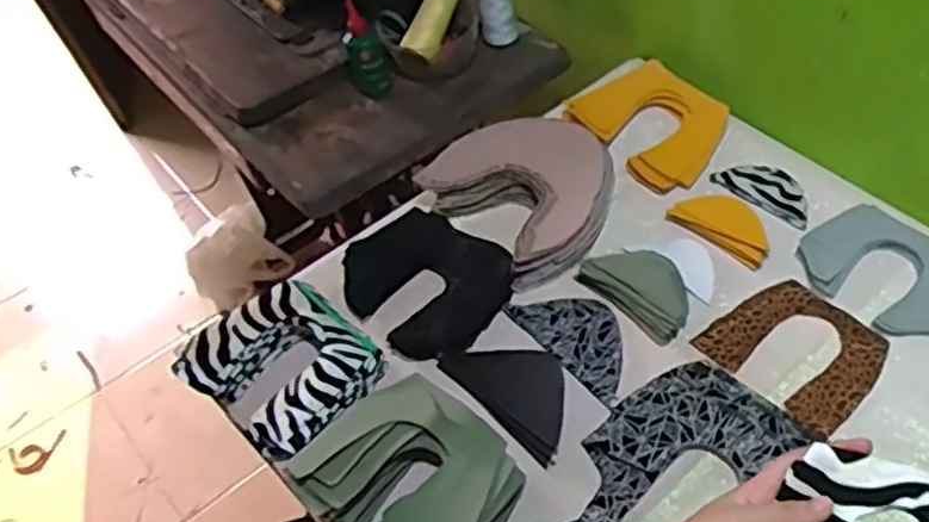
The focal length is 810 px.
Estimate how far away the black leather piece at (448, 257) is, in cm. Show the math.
Opposite edges: (351, 243), (472, 344)
Actual span ≈ 15.6 cm
Span in the image = √((472 - 351)² + (344 - 243)²) = 158 px
Depth = focal length · actual span / span in the image = 810 · 15.6 / 158 = 80.0 cm
